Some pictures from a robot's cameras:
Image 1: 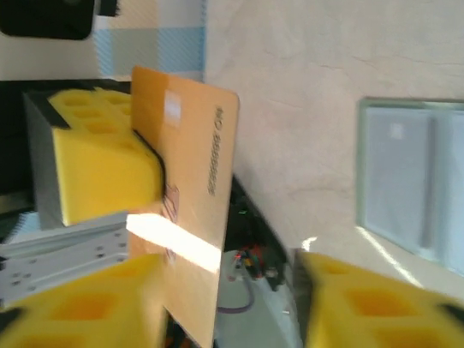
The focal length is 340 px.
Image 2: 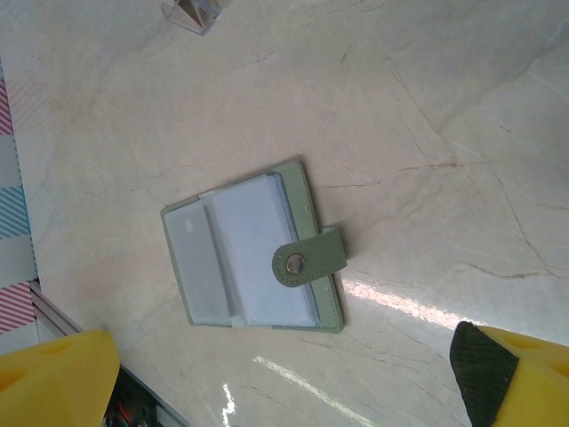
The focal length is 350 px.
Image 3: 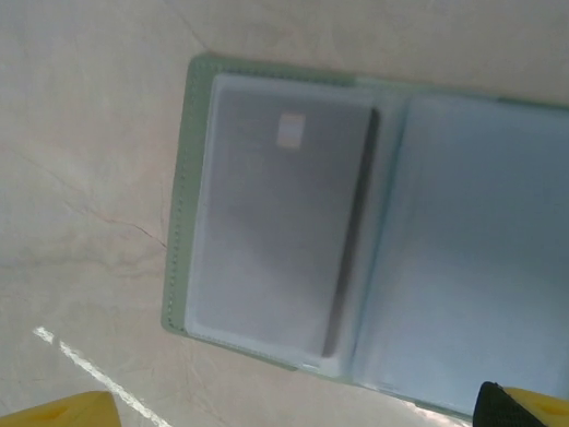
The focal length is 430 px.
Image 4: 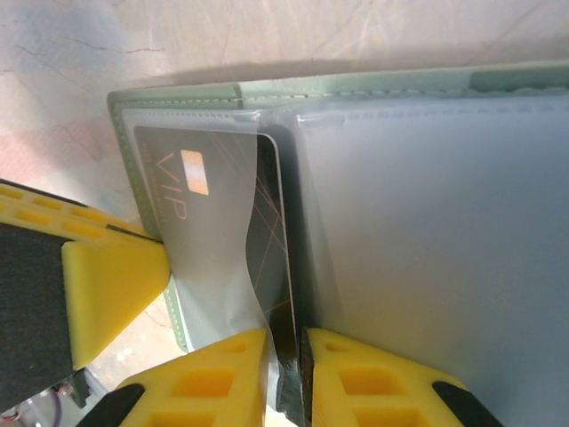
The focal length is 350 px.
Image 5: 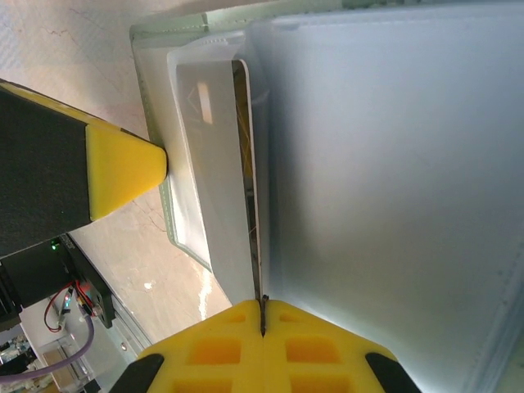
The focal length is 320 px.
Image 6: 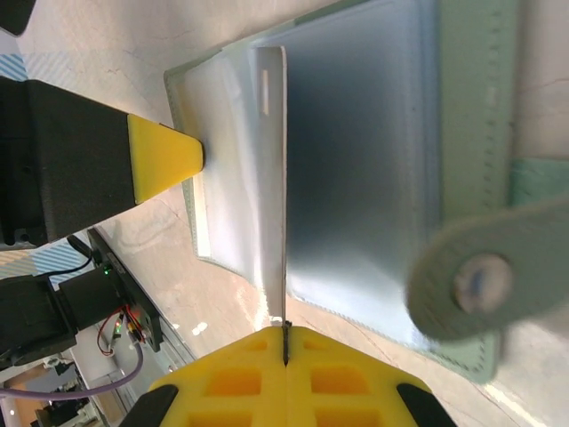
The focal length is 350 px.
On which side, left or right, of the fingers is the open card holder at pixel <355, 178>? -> Right.
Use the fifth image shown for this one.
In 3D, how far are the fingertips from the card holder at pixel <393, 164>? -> 5.5 cm.
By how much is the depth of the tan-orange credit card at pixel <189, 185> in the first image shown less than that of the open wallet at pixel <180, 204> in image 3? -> 6.2 cm.
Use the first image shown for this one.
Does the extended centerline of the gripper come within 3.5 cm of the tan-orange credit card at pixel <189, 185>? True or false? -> True.
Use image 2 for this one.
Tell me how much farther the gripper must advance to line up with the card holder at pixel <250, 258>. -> 13.4 cm.
